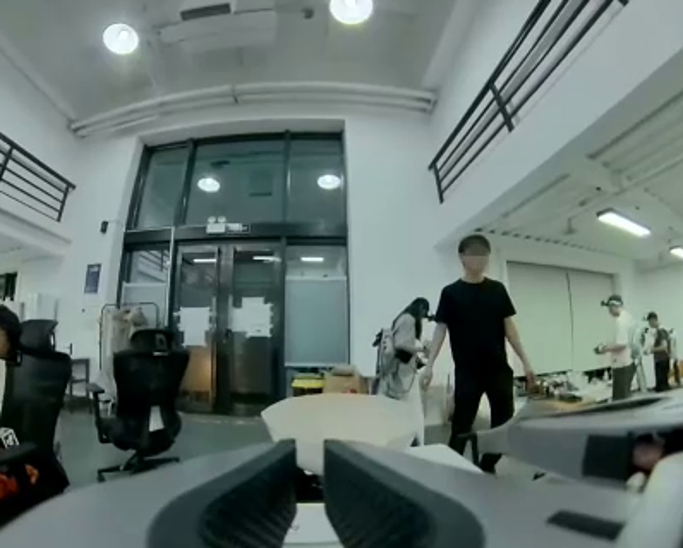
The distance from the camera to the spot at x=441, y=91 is 3.49 m.
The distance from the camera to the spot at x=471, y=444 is 1.02 m.
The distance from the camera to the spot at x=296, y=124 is 3.93 m.
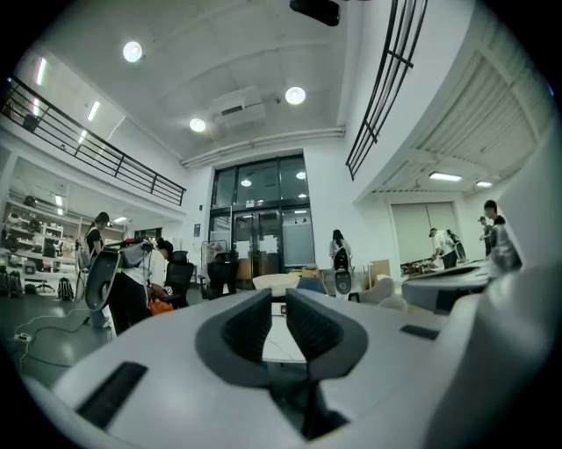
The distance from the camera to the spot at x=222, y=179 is 4.72 m.
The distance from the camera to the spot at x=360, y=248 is 3.03 m.
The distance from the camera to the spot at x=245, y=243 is 3.89 m.
